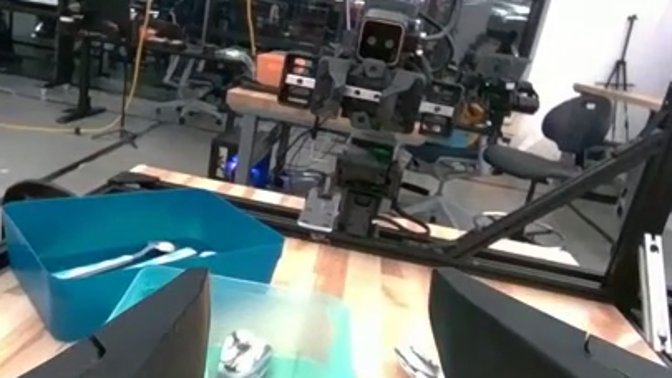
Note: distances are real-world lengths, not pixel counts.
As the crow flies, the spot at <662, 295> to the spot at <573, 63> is 4.315 m.
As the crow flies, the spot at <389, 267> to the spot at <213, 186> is 0.340 m.
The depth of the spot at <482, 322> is 0.088 m.
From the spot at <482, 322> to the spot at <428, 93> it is 0.489 m.
